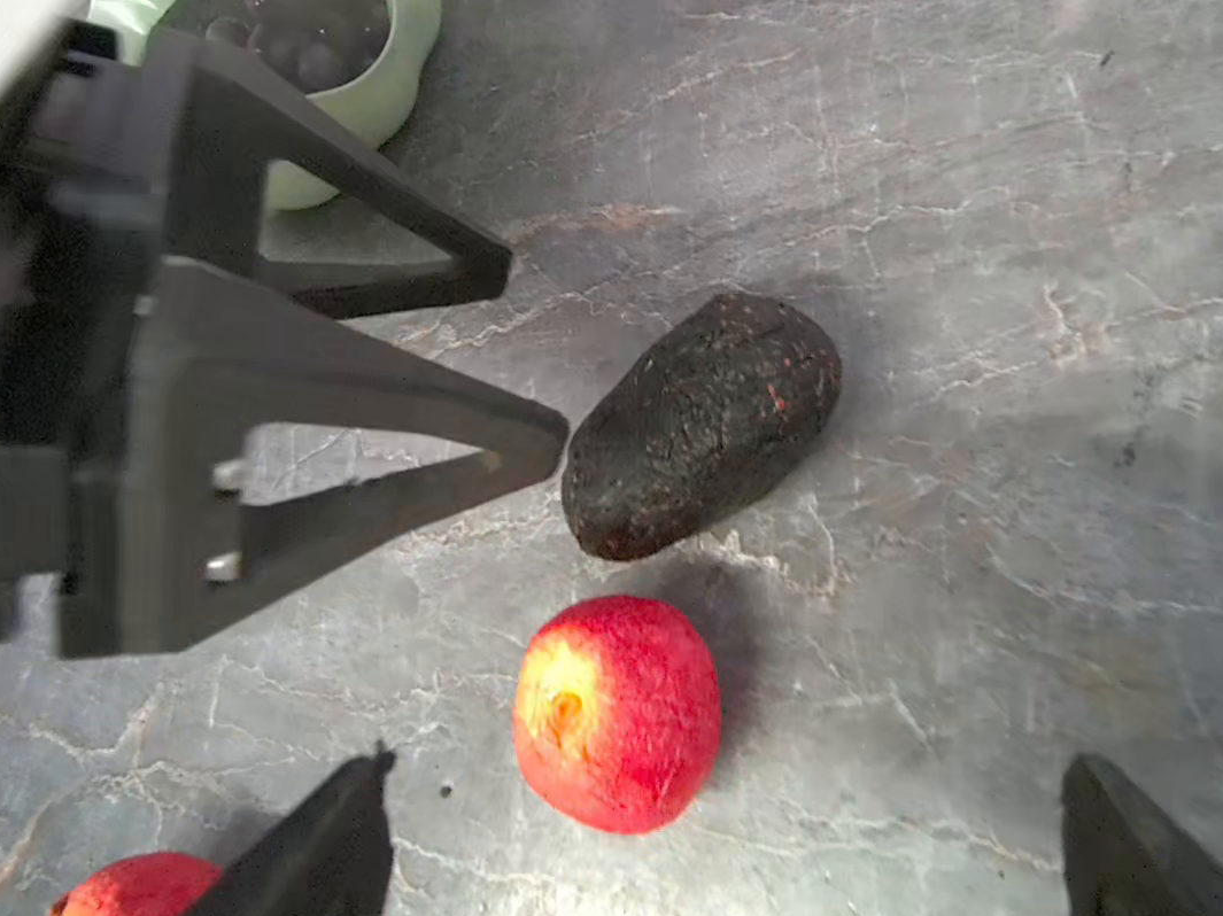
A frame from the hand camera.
In the real world, how wide is the small red apple @ 617,711?
=> 0.050 m
